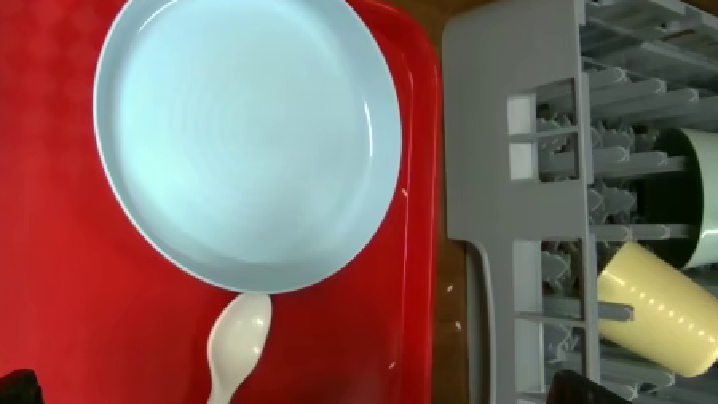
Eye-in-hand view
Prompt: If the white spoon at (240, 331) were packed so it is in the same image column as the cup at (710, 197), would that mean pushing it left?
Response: No.

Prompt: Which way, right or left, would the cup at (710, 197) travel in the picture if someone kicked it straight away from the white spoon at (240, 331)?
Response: Right.

